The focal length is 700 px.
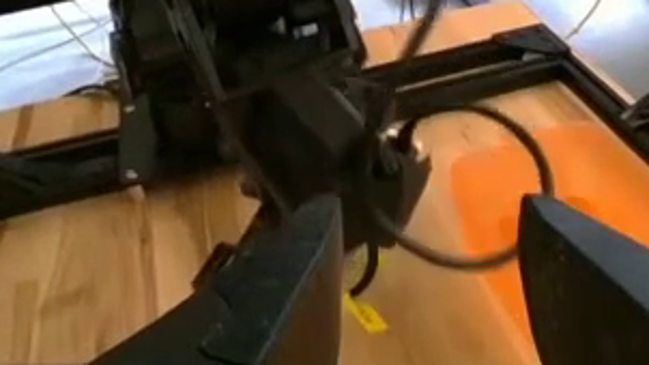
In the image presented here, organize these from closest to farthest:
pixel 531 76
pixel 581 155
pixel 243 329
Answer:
pixel 243 329 → pixel 581 155 → pixel 531 76

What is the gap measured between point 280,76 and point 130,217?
327 mm

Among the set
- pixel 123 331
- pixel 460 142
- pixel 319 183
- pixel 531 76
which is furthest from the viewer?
pixel 531 76

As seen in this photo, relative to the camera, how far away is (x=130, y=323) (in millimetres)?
521

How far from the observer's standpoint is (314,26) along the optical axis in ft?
1.093

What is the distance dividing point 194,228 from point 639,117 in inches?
15.33

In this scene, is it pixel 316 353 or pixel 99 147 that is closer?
pixel 316 353

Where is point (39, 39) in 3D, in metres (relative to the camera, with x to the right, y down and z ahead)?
(-1.135, -0.577, 2.822)

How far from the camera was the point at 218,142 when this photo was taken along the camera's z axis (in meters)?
0.631

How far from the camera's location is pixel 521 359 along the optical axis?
45.2 cm

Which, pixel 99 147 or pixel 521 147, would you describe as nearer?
pixel 521 147

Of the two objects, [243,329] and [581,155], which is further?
[581,155]

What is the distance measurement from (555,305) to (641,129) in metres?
0.552

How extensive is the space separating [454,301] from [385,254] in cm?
6.7

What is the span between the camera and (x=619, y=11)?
2521 millimetres

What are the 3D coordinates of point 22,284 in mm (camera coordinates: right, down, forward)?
(-232, 77, 567)

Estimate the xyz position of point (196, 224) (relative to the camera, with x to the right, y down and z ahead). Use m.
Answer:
(-0.104, 0.033, 0.591)

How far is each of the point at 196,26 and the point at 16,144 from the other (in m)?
0.469

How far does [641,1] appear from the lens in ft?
8.392

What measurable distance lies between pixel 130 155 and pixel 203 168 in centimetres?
6.5

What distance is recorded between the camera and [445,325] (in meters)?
0.482

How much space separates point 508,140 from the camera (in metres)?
0.617

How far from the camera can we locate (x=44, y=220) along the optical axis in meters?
0.623
